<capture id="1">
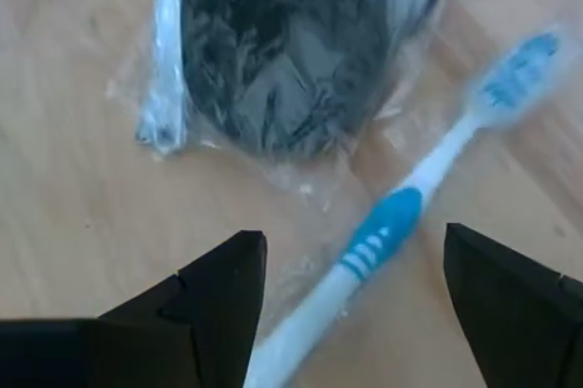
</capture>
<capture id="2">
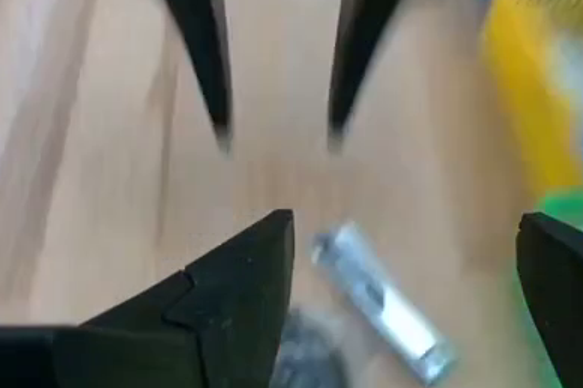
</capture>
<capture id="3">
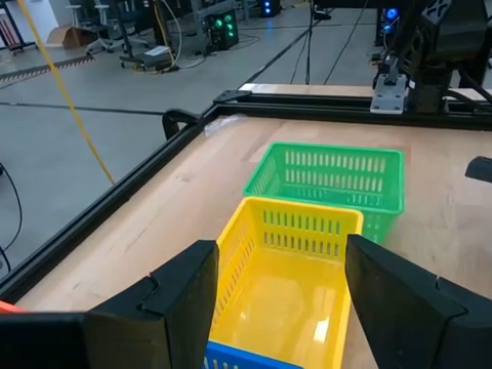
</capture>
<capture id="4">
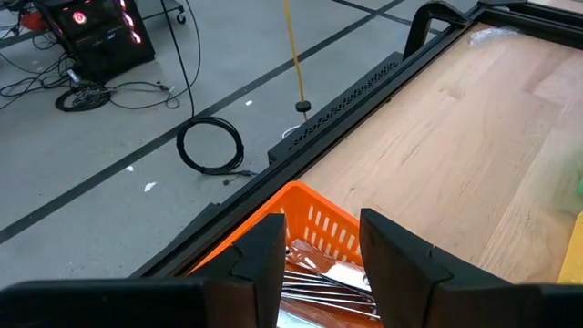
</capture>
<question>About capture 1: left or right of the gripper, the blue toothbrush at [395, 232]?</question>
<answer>Right.</answer>
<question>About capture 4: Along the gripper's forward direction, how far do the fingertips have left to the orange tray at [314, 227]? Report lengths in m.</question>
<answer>Looks like 0.095 m.</answer>
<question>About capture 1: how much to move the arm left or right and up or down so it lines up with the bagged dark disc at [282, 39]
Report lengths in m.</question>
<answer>Slide 0.023 m left and 0.048 m up.</answer>
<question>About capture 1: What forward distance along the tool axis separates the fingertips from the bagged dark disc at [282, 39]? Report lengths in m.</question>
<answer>0.064 m more.</answer>
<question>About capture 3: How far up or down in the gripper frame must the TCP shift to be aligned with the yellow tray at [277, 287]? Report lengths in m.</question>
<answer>Around 0.133 m down, I think.</answer>
